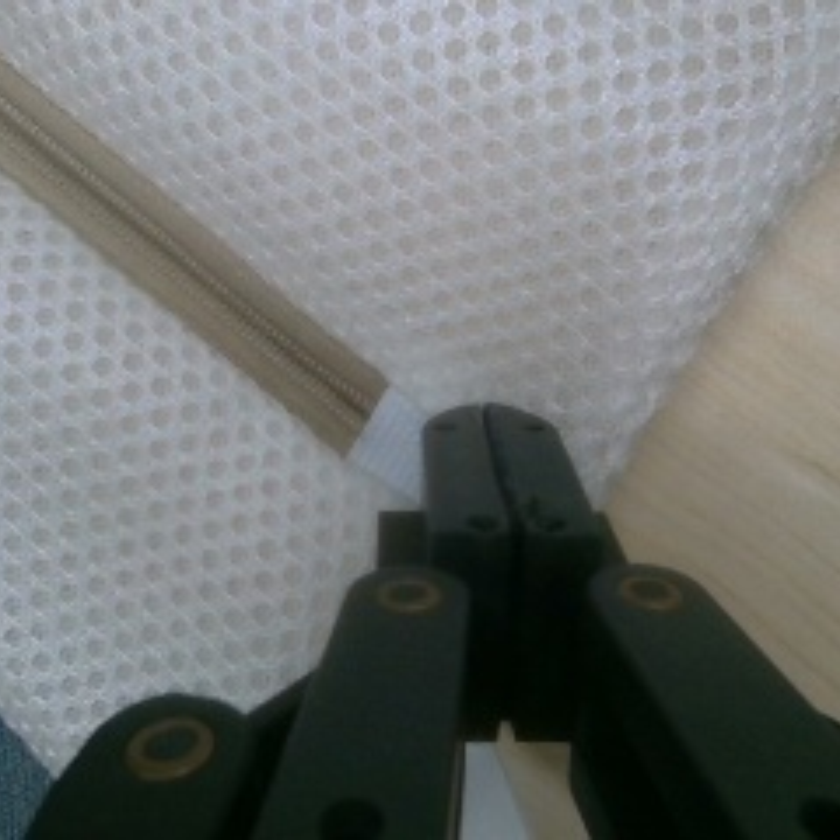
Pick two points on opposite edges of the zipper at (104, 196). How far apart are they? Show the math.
Actual size ≈ 1.2 cm
Endpoints: (77, 230), (131, 165)
Size in pixels = √((131 − 77)² + (230 − 165)²) = 85 px
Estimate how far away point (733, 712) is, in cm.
5.2
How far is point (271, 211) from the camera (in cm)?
10.5
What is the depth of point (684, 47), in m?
0.101
